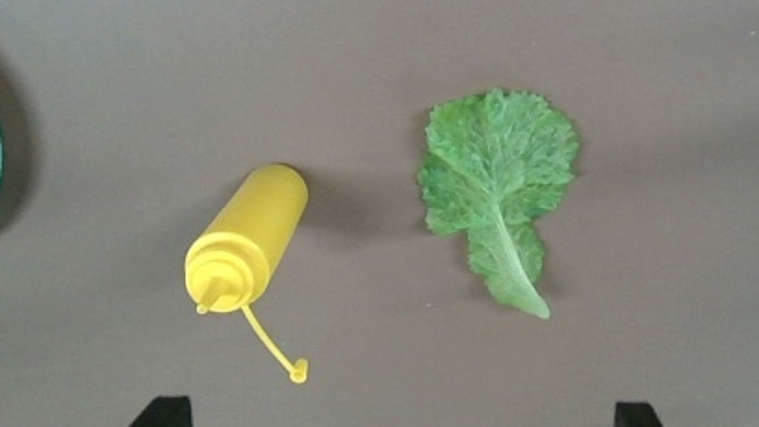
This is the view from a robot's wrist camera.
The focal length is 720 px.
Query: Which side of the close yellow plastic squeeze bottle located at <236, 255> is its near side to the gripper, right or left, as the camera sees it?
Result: right
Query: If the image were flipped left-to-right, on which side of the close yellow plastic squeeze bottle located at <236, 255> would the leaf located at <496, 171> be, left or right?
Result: left
